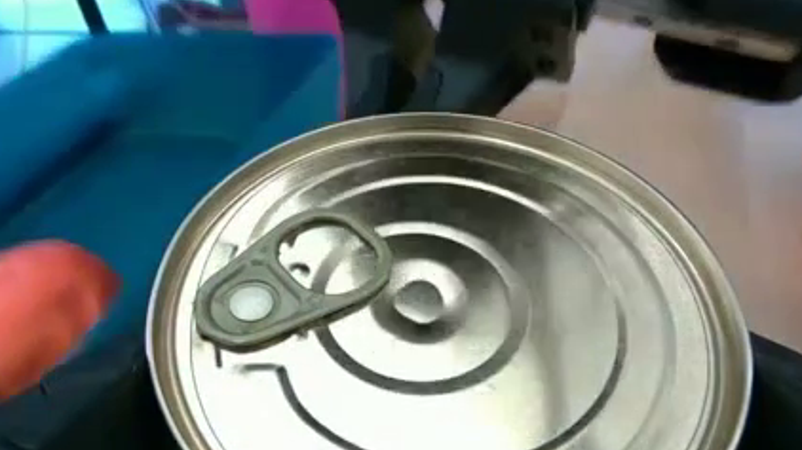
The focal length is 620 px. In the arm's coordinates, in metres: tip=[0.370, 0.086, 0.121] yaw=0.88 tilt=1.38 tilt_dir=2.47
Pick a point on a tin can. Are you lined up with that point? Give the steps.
Tin can: pixel (449, 335)
Spot straight below the gripper: (407, 333)
Error right in the image ~ 0.004 m
Error up in the image ~ -0.022 m
Image right, in the arm's axes = (cos(yaw), sin(yaw)) = (cos(0.88), sin(0.88)) = (0.637, 0.771)
Image up, in the arm's axes = (-sin(yaw), cos(yaw)) = (-0.771, 0.637)
Move = error right * image right + error up * image up = 0.004 * (0.637, 0.771) + (-0.022) * (-0.771, 0.637) = (0.020, -0.011) m
Goal = tip + move = (0.370, 0.086) + (0.020, -0.011) = (0.390, 0.075) m
Length of the move = sqrt(0.020**2 + (-0.011)**2) = 0.023 m
Lined up (within 0.02 m)? 0.023 >= 0.02, so no
